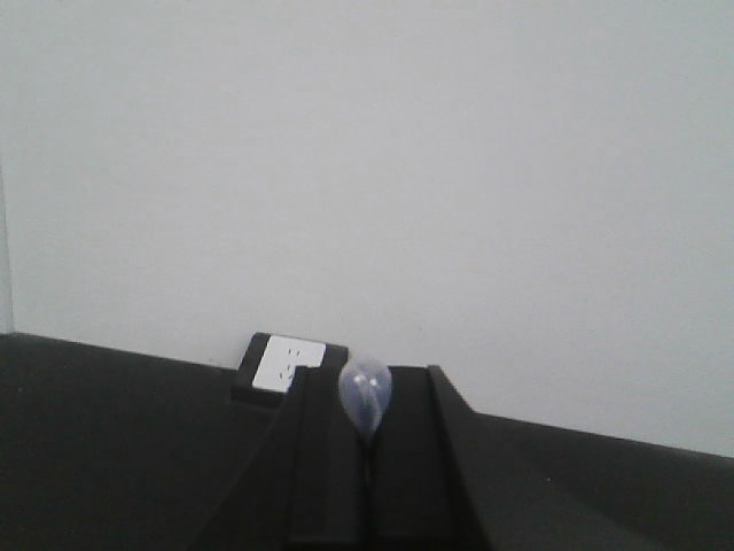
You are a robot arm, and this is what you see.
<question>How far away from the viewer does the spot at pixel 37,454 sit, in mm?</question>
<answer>around 638 millimetres</answer>
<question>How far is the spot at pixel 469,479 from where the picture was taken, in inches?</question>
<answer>around 3.2 inches</answer>
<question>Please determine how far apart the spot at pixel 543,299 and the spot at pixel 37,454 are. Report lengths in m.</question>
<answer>around 0.648 metres</answer>
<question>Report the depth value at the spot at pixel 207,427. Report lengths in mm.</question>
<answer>around 722 millimetres</answer>
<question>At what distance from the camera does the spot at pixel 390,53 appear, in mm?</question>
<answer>around 735 millimetres</answer>
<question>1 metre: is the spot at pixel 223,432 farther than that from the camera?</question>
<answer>nope</answer>
